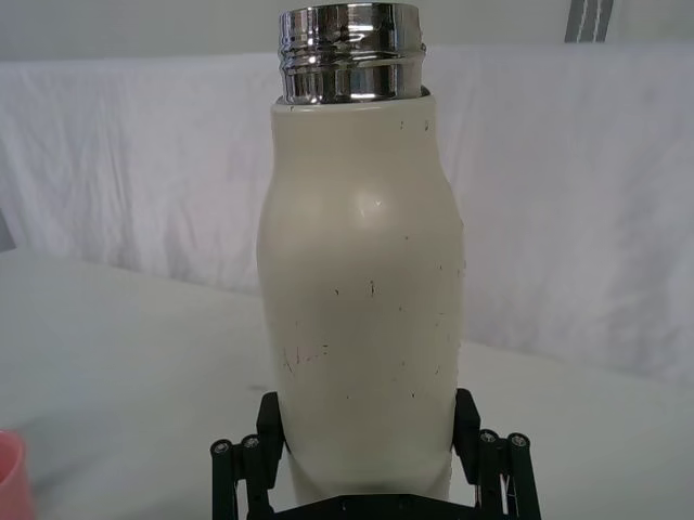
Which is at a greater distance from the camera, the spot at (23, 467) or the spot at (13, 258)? spot at (13, 258)
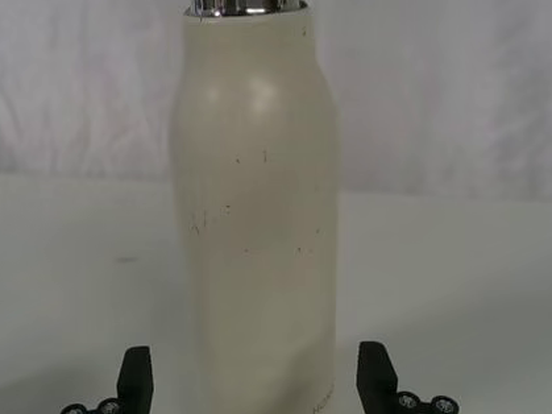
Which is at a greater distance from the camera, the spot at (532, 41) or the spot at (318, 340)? spot at (532, 41)
